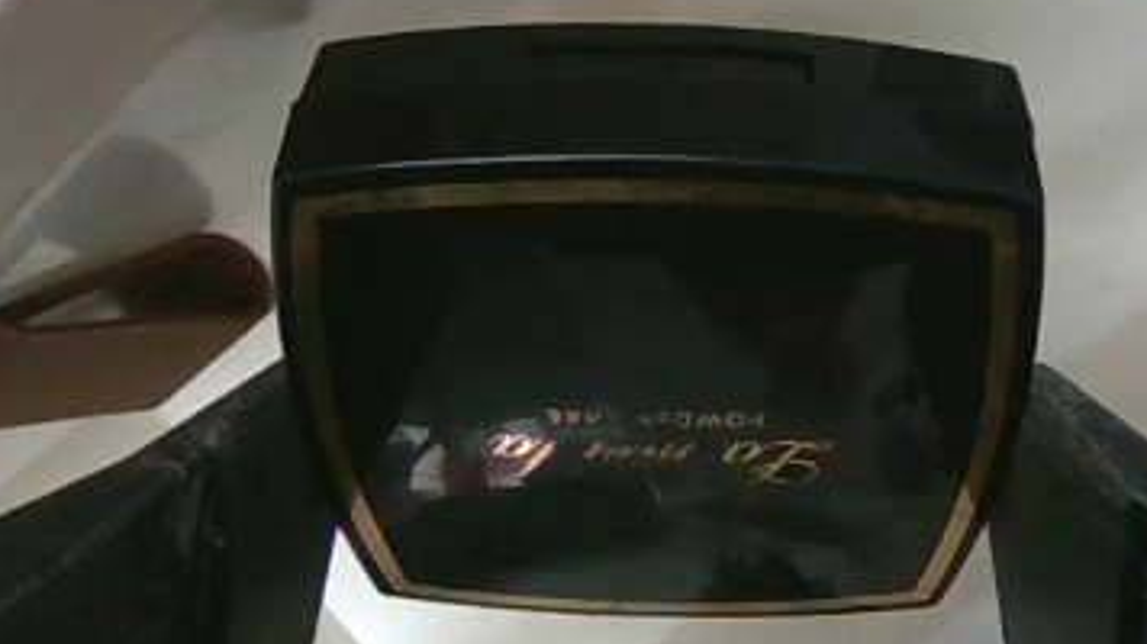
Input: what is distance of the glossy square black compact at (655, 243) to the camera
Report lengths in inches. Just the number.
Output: 4.6
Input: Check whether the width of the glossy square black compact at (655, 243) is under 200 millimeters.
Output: yes
